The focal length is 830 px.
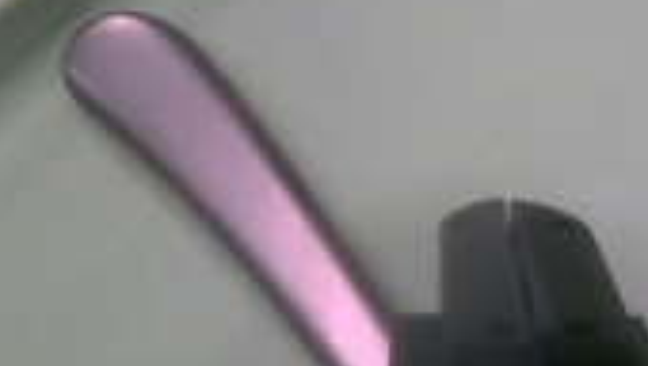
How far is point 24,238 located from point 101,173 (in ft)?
0.05

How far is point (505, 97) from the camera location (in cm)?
12.2

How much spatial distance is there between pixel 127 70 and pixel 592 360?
83mm

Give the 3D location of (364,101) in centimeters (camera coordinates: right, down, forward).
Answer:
(0.6, -1.2, 12.5)

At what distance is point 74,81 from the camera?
130 mm

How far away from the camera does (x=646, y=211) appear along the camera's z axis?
11.3cm

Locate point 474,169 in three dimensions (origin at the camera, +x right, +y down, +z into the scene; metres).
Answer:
(0.022, -0.002, 0.119)

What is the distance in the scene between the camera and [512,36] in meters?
0.13

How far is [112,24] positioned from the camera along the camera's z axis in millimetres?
132

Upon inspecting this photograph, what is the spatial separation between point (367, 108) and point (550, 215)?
39 mm

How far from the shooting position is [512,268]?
0.08 metres

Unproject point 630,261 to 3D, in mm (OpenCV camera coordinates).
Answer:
(43, 11, 111)

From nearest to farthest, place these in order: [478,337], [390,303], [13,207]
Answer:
[478,337], [390,303], [13,207]

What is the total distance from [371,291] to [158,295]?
0.106 feet

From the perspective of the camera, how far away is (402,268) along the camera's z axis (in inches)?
4.46

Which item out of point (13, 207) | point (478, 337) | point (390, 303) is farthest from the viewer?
point (13, 207)

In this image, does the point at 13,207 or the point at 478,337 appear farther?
the point at 13,207

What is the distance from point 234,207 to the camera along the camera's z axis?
0.389 feet

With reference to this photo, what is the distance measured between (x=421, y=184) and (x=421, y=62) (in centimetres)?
2.0

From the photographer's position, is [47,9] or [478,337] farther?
[47,9]

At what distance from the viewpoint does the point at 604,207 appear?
114mm

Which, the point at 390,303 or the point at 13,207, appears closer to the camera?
the point at 390,303
